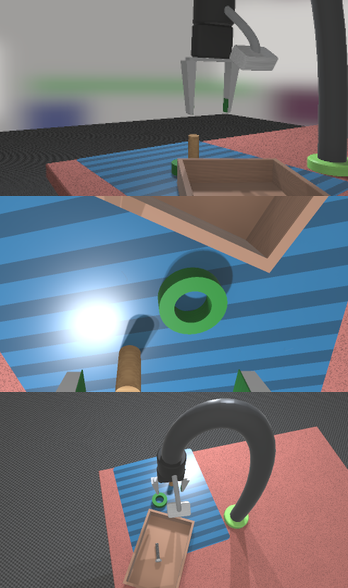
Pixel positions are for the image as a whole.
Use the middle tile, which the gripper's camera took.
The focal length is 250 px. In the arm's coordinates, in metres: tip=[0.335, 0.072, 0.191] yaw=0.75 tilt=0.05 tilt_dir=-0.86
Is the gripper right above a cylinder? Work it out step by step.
Cylinder: at (128, 375)
Going straight down, the gripper lands at: (151, 279)
Error right in the image: about -0.021 m
Error up in the image: about -0.076 m
Image right, in the arm's axes = (cos(yaw), sin(yaw)) = (cos(0.75), sin(0.75)) = (0.732, 0.682)
Image up, in the arm's axes = (-sin(yaw), cos(yaw)) = (-0.682, 0.732)
Move = error right * image right + error up * image up = -0.021 * (0.732, 0.682) + (-0.076) * (-0.682, 0.732) = (0.036, -0.070) m
Target = tip + move = (0.335, 0.072) + (0.036, -0.070) = (0.371, 0.002) m
Length of the move = sqrt(0.036^2 + (-0.070)^2) = 0.079 m
Lined up (within 0.02 m)? 0.079 >= 0.02, so no
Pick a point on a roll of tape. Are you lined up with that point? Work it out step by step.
Roll of tape: at (198, 315)
Going straight down, the gripper lands at: (151, 279)
Error right in the image: about 0.044 m
Error up in the image: about -0.031 m
Image right, in the arm's axes = (cos(yaw), sin(yaw)) = (cos(0.75), sin(0.75)) = (0.732, 0.682)
Image up, in the arm's axes = (-sin(yaw), cos(yaw)) = (-0.682, 0.732)
Move = error right * image right + error up * image up = 0.044 * (0.732, 0.682) + (-0.031) * (-0.682, 0.732) = (0.053, 0.007) m
Target = tip + move = (0.335, 0.072) + (0.053, 0.007) = (0.388, 0.079) m
Length of the move = sqrt(0.053^2 + 0.007^2) = 0.053 m
Lined up (within 0.02 m)? 0.053 >= 0.02, so no
